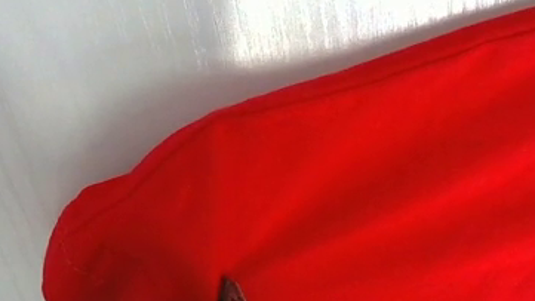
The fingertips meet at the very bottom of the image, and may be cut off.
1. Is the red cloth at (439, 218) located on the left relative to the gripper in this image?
no
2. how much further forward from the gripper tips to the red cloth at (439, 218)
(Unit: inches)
0.5
